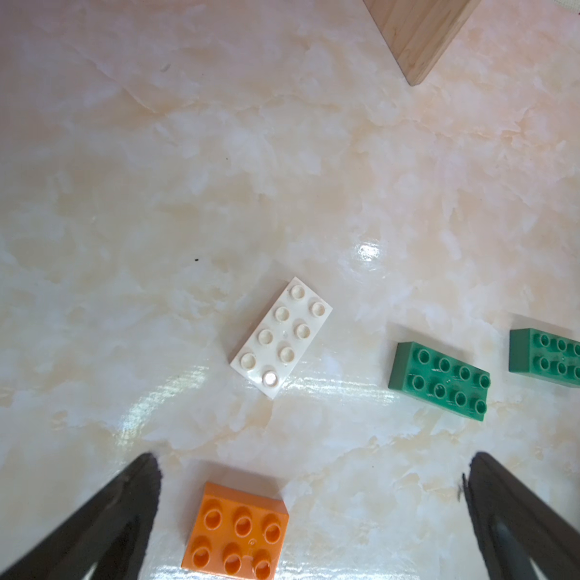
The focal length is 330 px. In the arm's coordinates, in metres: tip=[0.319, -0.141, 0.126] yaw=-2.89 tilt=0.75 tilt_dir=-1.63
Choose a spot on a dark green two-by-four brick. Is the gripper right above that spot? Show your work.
Dark green two-by-four brick: pixel (430, 375)
Going straight down, the gripper lands at: (267, 414)
Error right in the image ≈ 0.105 m
Error up in the image ≈ 0.022 m
Image right, in the arm's axes = (cos(yaw), sin(yaw)) = (cos(-2.89), sin(-2.89)) = (-0.969, -0.249)
Image up, in the arm's axes = (-sin(yaw), cos(yaw)) = (0.249, -0.969)
Move = error right × image right + error up × image up = 0.105 × (-0.969, -0.249) + 0.022 × (0.249, -0.969) = (-0.096, -0.047) m
New position = tip + move = (0.319, -0.141) + (-0.096, -0.047) = (0.223, -0.188) m
Distance to move = √((-0.096)² + (-0.047)²) = 0.107 m
Lined up (within 0.02 m)? 0.107 ≥ 0.02, so no
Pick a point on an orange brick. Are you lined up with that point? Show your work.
Orange brick: pixel (240, 528)
Going straight down, the gripper lands at: (267, 414)
Error right in the image ≈ -0.015 m
Error up in the image ≈ -0.051 m
Image right, in the arm's axes = (cos(yaw), sin(yaw)) = (cos(-2.89), sin(-2.89)) = (-0.969, -0.249)
Image up, in the arm's axes = (-sin(yaw), cos(yaw)) = (0.249, -0.969)
Move = error right × image right + error up × image up = -0.015 × (-0.969, -0.249) + (-0.051) × (0.249, -0.969) = (0.002, 0.053) m
New position = tip + move = (0.319, -0.141) + (0.002, 0.053) = (0.321, -0.088) m
Distance to move = √(0.002² + 0.053²) = 0.053 m
Lined up (within 0.02 m)? 0.053 ≥ 0.02, so no
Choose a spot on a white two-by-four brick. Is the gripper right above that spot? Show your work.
White two-by-four brick: pixel (282, 337)
Going straight down, the gripper lands at: (267, 414)
Error right in the image ≈ 0.005 m
Error up in the image ≈ 0.043 m
Image right, in the arm's axes = (cos(yaw), sin(yaw)) = (cos(-2.89), sin(-2.89)) = (-0.969, -0.249)
Image up, in the arm's axes = (-sin(yaw), cos(yaw)) = (0.249, -0.969)
Move = error right × image right + error up × image up = 0.005 × (-0.969, -0.249) + 0.043 × (0.249, -0.969) = (0.006, -0.043) m
New position = tip + move = (0.319, -0.141) + (0.006, -0.043) = (0.325, -0.184) m
Distance to move = √(0.006² + (-0.043)²) = 0.043 m
Lined up (within 0.02 m)? 0.043 ≥ 0.02, so no
